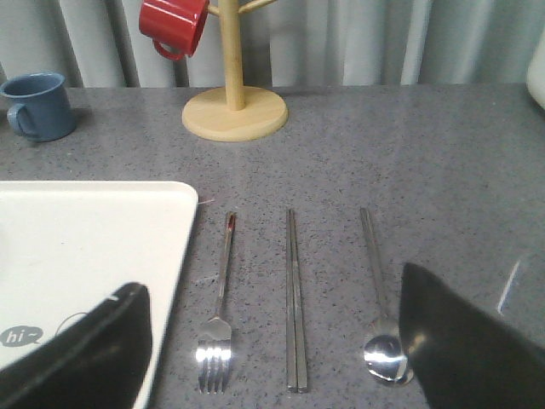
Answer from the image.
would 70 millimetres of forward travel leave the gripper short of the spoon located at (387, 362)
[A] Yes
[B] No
A
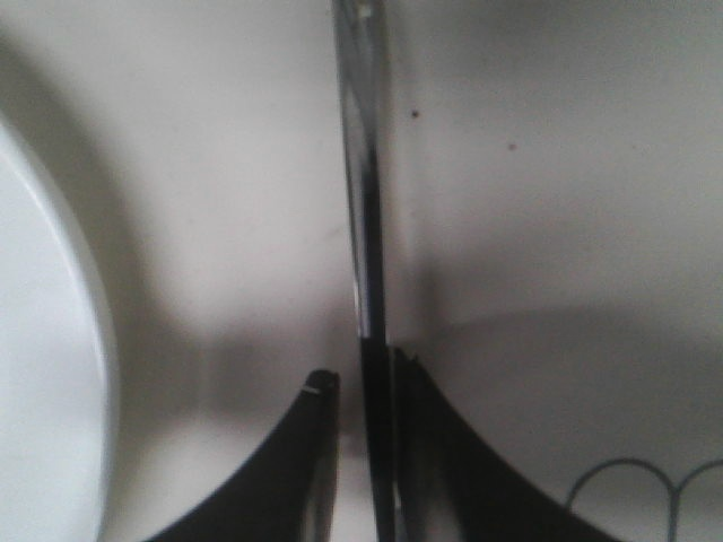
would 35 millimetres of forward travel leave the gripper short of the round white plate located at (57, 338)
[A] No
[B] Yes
A
